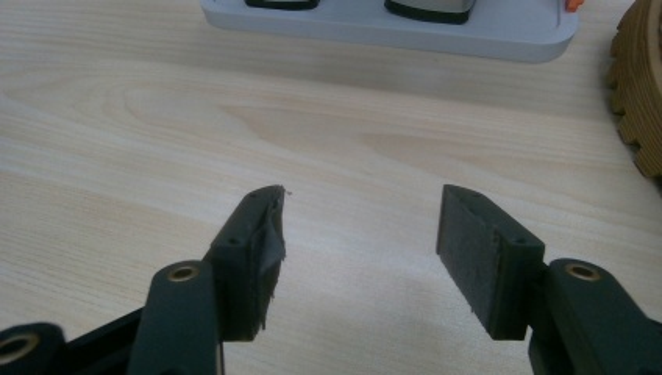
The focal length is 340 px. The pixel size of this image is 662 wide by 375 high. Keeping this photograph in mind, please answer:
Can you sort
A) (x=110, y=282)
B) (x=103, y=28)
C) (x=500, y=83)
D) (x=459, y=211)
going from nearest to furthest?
(x=459, y=211)
(x=110, y=282)
(x=500, y=83)
(x=103, y=28)

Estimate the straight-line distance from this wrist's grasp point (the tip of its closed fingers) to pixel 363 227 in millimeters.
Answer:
43

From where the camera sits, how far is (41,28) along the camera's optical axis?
26.2cm

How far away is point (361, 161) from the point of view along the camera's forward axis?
171 millimetres

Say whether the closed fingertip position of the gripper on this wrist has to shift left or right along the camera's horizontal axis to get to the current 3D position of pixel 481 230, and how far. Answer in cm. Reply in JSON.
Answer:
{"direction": "right", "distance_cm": 2.6}

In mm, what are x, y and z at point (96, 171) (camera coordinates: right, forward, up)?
(-130, 186, 9)

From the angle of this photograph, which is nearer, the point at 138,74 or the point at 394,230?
the point at 394,230

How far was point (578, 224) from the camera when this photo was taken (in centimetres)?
14.3

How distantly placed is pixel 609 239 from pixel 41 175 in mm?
283

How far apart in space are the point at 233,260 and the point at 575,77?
20.5 cm

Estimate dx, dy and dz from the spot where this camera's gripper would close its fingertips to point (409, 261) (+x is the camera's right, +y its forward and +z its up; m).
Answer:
(0.025, 0.031, -0.025)

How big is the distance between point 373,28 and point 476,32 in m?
0.059

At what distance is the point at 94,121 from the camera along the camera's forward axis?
0.676 ft

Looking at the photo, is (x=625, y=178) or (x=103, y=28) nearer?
(x=625, y=178)

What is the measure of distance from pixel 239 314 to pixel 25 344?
33 mm

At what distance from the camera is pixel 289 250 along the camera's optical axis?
15.1cm

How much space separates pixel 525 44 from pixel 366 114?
95 mm

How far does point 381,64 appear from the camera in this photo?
8.01 inches

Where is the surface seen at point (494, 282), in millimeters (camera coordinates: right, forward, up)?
(35, 73, -20)

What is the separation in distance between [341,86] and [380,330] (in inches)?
5.23

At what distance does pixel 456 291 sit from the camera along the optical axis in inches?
5.31

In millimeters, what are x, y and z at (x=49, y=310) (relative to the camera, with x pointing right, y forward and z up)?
(-125, 149, -54)

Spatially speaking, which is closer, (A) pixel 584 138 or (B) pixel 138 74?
(A) pixel 584 138

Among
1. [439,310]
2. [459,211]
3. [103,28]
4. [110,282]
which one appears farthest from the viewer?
[103,28]

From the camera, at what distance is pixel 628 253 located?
135 millimetres

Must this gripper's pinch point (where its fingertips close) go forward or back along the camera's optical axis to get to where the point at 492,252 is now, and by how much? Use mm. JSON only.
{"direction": "back", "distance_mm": 38}

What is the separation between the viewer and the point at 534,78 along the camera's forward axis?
0.186 m
